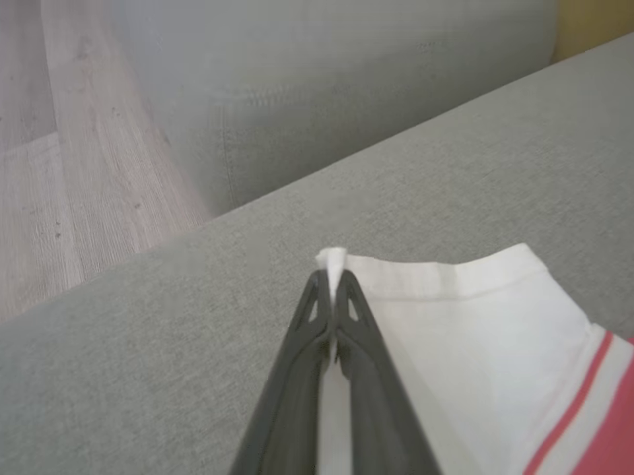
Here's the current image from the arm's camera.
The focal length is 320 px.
(1) In this picture, how far from the camera is point (473, 258)?
Solution: 16.8 centimetres
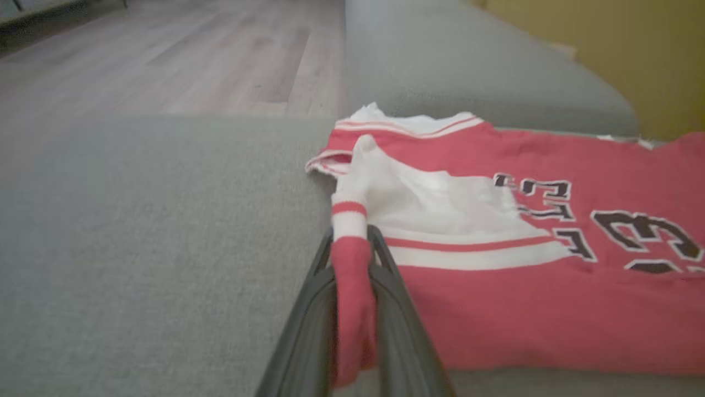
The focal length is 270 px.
(2) In this picture, how far from the camera is point (324, 47)?
Solution: 167.7 centimetres
